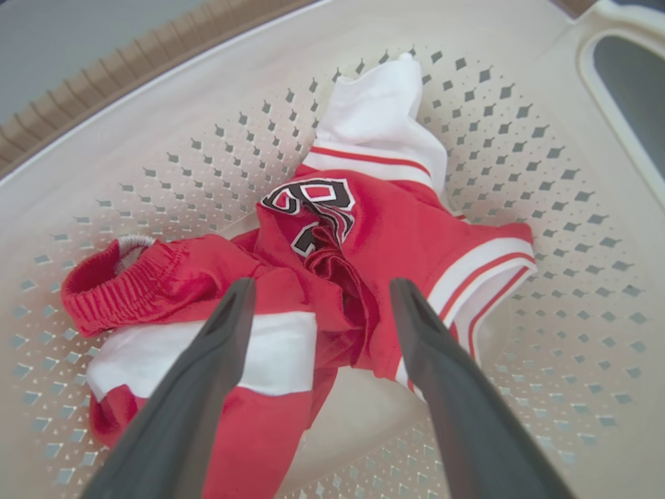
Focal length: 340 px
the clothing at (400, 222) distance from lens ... 6.2 inches
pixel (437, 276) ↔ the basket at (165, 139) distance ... 5.5 inches
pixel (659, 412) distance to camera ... 5.0 inches
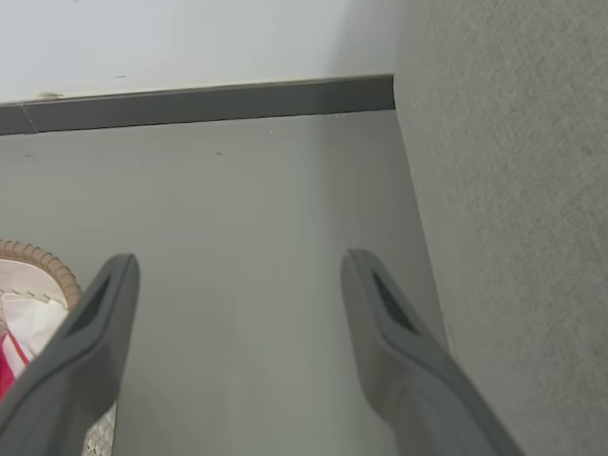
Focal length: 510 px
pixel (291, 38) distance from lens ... 19.7 inches
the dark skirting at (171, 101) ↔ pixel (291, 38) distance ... 5.7 inches
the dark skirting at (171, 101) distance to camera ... 21.7 inches
